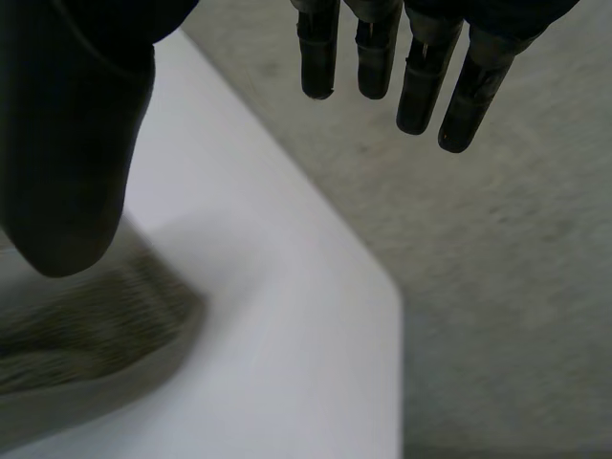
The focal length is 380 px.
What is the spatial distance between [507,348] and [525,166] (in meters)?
0.333

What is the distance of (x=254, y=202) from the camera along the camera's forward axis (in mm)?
446

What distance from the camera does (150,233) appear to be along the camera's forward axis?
11.19 inches

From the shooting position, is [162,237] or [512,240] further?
[512,240]

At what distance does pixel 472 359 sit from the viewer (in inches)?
27.77

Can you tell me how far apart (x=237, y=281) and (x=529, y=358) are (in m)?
0.611

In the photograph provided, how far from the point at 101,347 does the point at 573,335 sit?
732 millimetres

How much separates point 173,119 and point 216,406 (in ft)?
1.016

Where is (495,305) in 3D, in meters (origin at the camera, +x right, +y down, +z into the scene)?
(0.340, 0.139, 0.659)

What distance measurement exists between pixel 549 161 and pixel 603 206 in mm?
108

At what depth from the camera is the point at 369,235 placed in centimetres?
67.2

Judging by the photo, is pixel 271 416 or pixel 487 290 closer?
pixel 271 416

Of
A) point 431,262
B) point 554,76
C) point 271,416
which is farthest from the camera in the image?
point 431,262

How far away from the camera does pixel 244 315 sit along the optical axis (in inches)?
12.39

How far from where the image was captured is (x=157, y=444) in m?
0.206

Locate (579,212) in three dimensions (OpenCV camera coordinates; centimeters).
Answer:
(42.6, -2.1, 57.5)

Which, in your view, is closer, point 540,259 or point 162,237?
point 162,237

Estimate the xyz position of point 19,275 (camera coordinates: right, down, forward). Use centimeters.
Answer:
(-14.9, 2.6, 19.6)

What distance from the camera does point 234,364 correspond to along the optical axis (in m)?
0.277

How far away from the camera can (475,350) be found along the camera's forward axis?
69.8 centimetres

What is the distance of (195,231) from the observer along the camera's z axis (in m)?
0.327

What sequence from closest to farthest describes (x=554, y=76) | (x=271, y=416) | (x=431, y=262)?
(x=271, y=416), (x=554, y=76), (x=431, y=262)

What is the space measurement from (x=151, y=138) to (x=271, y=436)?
28.4 cm
